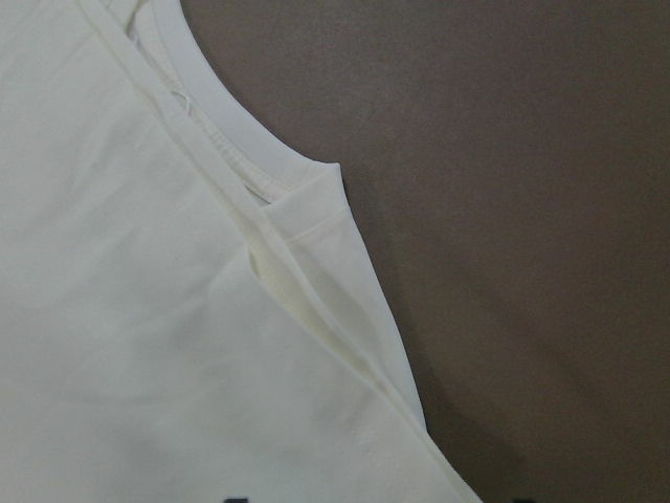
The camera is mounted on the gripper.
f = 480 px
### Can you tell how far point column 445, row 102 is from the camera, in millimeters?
228 millimeters

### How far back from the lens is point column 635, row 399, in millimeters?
182 millimeters

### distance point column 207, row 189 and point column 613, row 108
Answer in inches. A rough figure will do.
7 inches

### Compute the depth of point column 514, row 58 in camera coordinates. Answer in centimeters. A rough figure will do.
23 centimeters

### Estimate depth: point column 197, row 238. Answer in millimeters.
233 millimeters

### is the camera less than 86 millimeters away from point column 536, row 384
no

